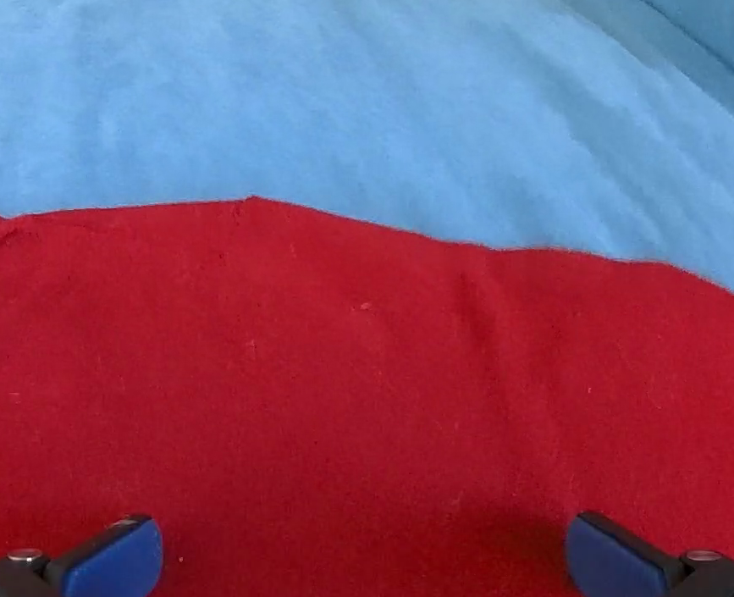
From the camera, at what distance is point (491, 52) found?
30.6cm

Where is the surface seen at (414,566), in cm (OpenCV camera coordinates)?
(1.1, 6.0, 13.2)

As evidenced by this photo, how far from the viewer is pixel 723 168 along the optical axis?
0.810 feet

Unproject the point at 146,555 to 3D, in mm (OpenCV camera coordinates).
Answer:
(-46, 52, 117)

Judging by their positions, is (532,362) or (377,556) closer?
(377,556)

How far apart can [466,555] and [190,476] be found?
0.07m

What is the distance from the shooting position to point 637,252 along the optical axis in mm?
207

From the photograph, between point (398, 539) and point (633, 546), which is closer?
point (633, 546)

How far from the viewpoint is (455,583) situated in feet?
0.42

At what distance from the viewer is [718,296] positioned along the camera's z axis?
0.19m

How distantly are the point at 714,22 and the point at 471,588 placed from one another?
1.087 feet

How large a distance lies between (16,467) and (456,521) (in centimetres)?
11.3

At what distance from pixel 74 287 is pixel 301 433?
3.61 inches

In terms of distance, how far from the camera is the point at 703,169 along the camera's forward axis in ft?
0.81

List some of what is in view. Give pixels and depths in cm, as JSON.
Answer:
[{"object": "blue bed sheet", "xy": [201, 69], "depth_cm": 29.5}, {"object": "red garment", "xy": [338, 400], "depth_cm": 16.0}]

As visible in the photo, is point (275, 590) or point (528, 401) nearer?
point (275, 590)

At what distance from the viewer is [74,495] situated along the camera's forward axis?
0.14 metres

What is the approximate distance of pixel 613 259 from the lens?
0.20 meters
